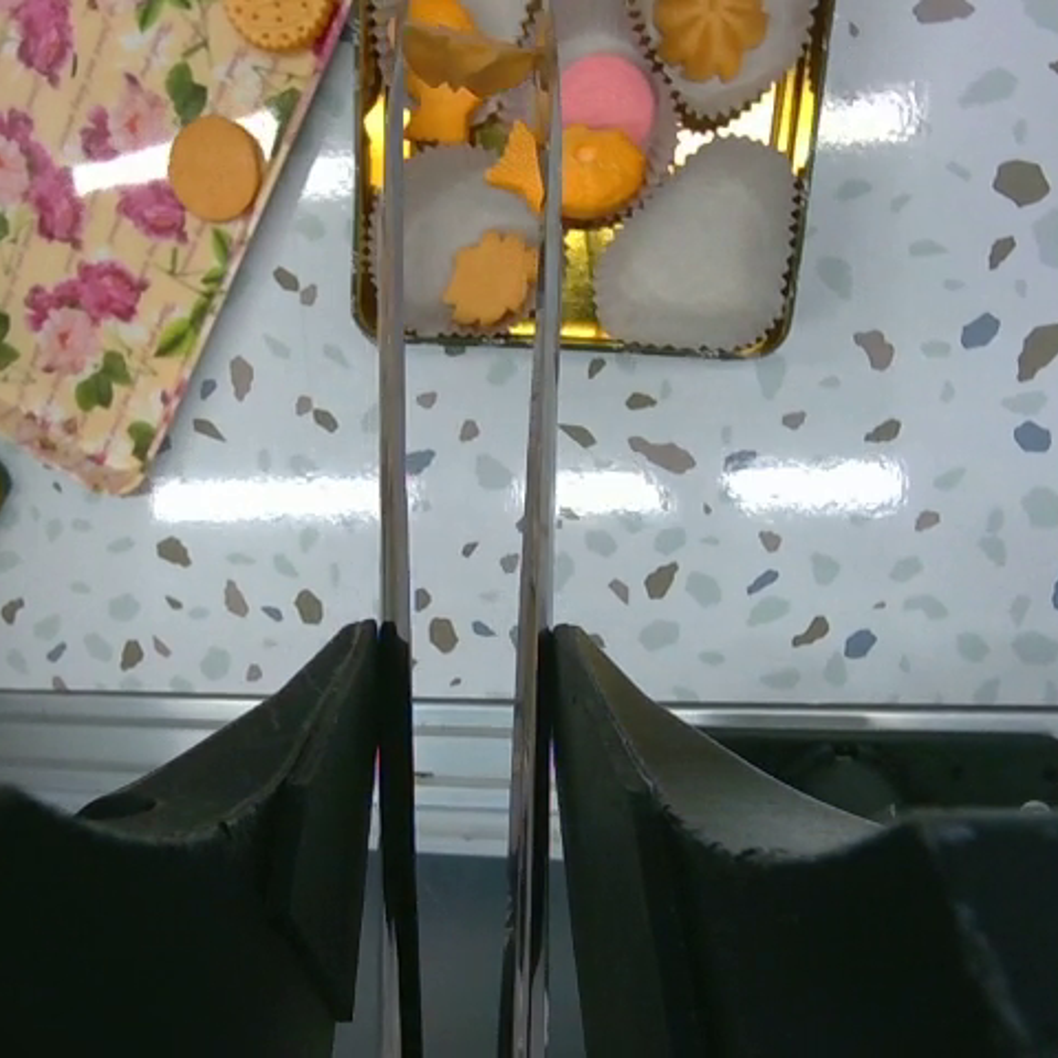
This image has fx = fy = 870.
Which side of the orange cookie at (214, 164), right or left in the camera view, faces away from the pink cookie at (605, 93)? left
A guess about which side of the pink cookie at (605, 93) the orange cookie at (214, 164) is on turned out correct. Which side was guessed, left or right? left
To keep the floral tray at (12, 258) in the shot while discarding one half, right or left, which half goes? right
